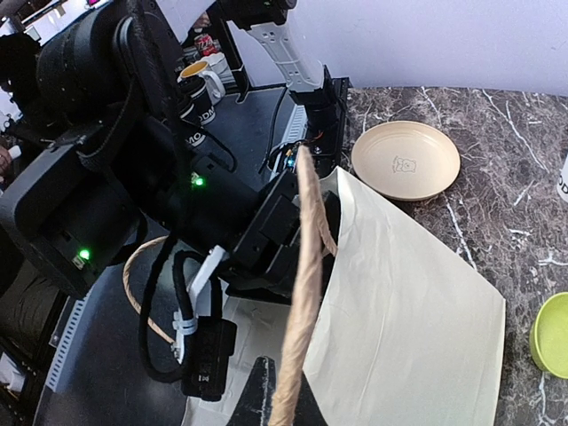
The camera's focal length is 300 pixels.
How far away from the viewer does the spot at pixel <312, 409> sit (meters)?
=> 0.063 m.
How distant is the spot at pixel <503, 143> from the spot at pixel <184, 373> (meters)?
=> 0.650 m.
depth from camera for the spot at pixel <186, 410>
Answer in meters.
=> 0.360 m.
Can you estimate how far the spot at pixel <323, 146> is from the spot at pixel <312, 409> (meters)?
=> 0.562 m.
